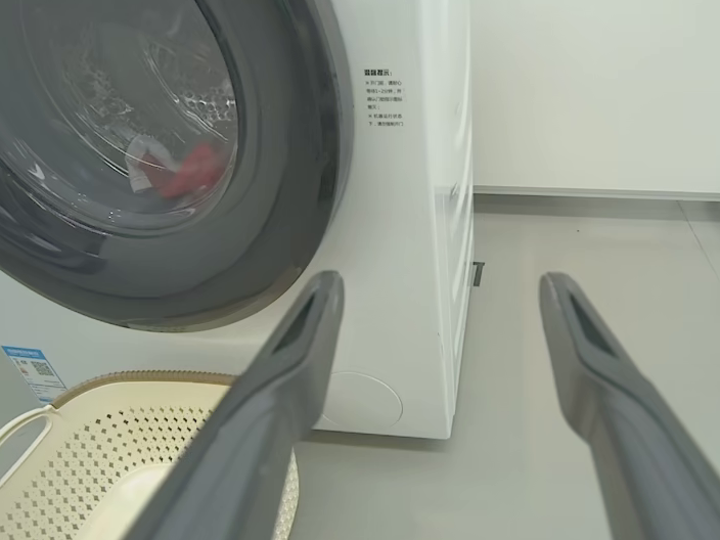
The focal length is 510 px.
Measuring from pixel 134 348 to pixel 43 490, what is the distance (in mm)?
171

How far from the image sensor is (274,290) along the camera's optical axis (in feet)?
1.556

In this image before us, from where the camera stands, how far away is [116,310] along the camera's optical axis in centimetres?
54.0

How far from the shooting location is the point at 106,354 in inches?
25.80

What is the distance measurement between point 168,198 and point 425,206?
0.963 ft

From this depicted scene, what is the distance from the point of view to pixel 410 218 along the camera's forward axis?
45.0cm

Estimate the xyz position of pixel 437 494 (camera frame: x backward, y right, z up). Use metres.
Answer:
(-0.590, 0.091, -0.266)

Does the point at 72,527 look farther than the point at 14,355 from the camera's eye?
No

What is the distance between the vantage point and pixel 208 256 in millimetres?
483

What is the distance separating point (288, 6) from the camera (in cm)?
33.3

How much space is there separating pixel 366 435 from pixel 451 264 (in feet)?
0.896

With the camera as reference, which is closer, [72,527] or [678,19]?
[72,527]

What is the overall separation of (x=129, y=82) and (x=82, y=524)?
1.581 ft

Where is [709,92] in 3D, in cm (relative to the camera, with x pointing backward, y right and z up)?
(-84.4, 62.8, 32.3)

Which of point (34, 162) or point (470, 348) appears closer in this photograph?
point (34, 162)

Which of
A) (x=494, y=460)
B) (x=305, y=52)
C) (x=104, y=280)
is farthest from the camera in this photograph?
(x=494, y=460)

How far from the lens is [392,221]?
45.6 cm

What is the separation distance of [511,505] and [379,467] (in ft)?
0.548

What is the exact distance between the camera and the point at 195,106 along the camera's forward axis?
51.5cm

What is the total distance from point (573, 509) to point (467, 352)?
0.952 feet

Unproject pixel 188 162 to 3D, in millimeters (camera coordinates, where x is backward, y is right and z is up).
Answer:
(-561, -179, 115)

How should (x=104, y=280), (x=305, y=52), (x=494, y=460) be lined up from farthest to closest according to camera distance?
(x=494, y=460)
(x=104, y=280)
(x=305, y=52)

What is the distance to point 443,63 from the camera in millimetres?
442
